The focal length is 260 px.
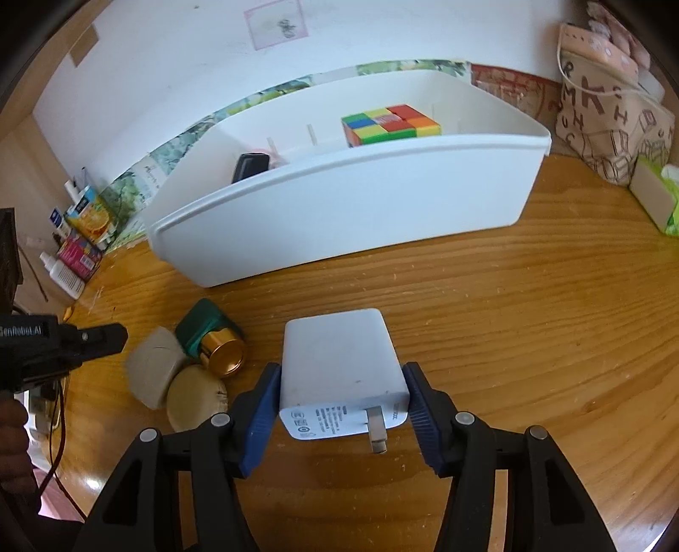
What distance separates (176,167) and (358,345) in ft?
0.814

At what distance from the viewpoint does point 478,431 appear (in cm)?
6.7

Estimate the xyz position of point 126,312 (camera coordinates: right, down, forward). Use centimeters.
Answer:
(-26.5, 1.6, 23.9)

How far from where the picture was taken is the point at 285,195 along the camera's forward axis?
139mm

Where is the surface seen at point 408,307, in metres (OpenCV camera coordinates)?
(0.041, 0.005, 0.164)

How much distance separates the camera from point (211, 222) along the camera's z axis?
14.7 cm

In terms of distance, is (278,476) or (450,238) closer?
(278,476)

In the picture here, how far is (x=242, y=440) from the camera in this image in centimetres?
7.0

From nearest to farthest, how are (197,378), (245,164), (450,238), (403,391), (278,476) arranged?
(403,391) → (278,476) → (197,378) → (450,238) → (245,164)

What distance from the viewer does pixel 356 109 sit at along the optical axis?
280mm

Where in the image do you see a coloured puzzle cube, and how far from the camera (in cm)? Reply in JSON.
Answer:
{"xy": [391, 123], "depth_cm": 13.9}

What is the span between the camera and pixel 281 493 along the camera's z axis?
0.385 feet

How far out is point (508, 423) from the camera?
0.111 meters

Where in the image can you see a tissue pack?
(656, 200)

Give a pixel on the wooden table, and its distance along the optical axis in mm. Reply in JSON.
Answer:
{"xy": [509, 340], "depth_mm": 136}

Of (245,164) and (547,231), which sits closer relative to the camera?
(547,231)

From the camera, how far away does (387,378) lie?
0.099 m

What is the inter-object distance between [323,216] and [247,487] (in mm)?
176

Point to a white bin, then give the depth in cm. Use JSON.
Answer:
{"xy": [340, 212], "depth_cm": 15.6}

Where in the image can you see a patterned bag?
(607, 123)

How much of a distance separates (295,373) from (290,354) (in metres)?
0.011

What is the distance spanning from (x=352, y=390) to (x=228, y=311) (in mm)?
140

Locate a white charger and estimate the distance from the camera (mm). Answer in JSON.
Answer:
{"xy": [340, 365], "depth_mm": 106}
